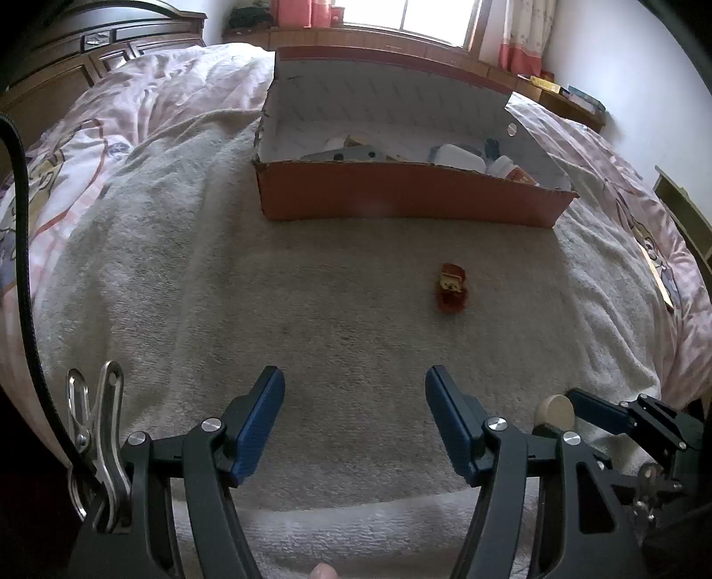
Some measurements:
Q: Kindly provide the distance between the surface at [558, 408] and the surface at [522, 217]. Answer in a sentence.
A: The vector from the surface at [558, 408] to the surface at [522, 217] has a length of 16.2 cm.
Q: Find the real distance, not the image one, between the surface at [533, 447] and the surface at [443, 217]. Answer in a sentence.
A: As the crow flies, the surface at [533, 447] to the surface at [443, 217] is 17.1 cm.
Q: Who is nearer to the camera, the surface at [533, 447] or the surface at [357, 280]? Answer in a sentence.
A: The nearer to the camera, of the surface at [533, 447] and the surface at [357, 280], is the surface at [533, 447].
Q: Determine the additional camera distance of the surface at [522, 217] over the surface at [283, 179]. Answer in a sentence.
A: Depth-wise, the surface at [522, 217] exceeds the surface at [283, 179] by 5.9 cm.
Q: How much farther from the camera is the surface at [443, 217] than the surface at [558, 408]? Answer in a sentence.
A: From the camera, the surface at [443, 217] is more distant than the surface at [558, 408] by 6.9 cm.
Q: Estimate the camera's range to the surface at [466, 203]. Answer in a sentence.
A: The range from the camera to the surface at [466, 203] is 18.1 cm.
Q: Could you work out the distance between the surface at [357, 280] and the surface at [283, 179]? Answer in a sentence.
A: The surface at [357, 280] and the surface at [283, 179] sit about 7.4 cm from each other.
